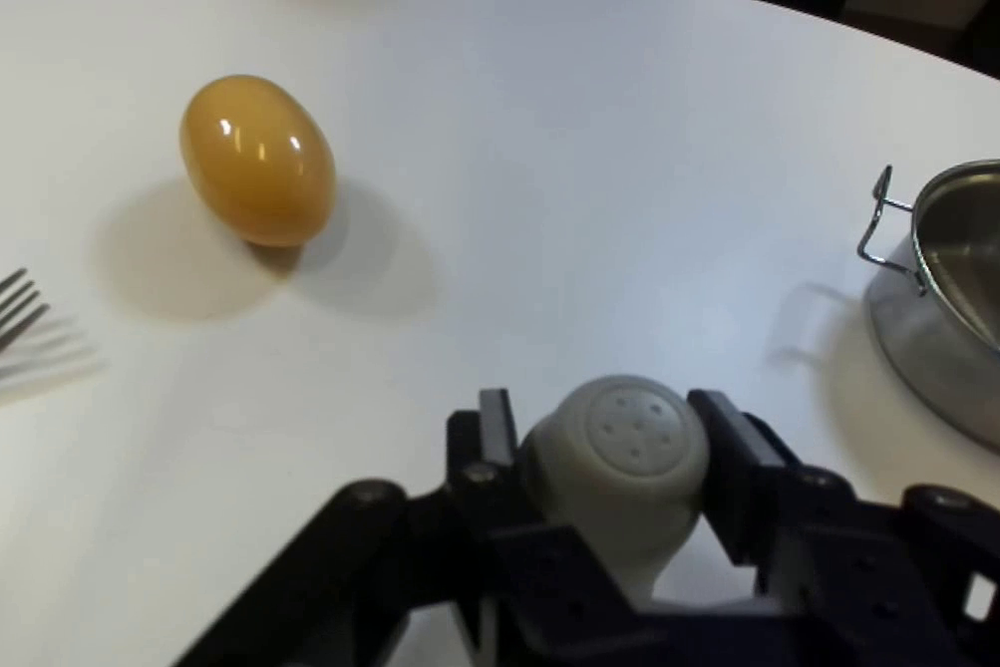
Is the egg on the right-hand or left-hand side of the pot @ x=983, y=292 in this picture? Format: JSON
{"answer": "left"}
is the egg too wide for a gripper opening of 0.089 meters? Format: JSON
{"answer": false}
